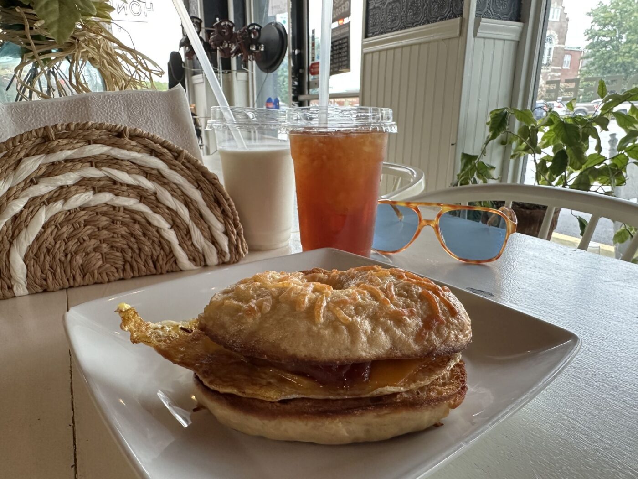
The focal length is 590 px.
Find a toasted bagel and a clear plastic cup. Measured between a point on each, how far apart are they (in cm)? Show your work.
Toasted bagel: pixel (337, 317), depth ≈ 24.4 cm
Clear plastic cup: pixel (337, 173), depth ≈ 45.3 cm
Difference in the image plane ≈ 8.4 cm
Depth difference = 45.3 − 24.4 = 20.9 cm
Straight-line distance = √(difference in the image plane² + depth difference²) = √(8.4² + 20.9²) = 22.5 cm
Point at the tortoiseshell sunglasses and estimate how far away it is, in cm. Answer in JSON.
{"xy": [448, 229], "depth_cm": 55.4}
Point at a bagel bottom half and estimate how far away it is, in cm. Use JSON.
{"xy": [338, 413], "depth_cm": 23.3}
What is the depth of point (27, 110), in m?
0.440
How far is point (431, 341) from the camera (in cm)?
24.4
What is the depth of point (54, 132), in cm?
39.4
